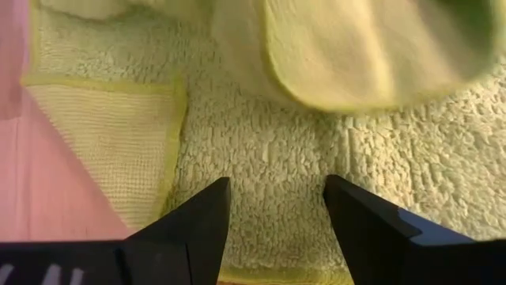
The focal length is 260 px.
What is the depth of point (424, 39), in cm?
10.7
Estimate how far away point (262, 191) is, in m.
0.106
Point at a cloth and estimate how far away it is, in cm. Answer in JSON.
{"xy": [55, 207], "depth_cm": 11.3}
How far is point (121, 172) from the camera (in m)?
0.112
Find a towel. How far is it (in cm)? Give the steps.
Position in the image: (115, 113)
Endpoints: (62, 135), (165, 60)
Span in pixels = sqrt((165 - 62)**2 + (135 - 60)**2) = 127 px
Physical span ~ 5.9 cm
Depth = focal length * physical span / span in pixels = 260 * 5.9 / 127 = 12.1 cm
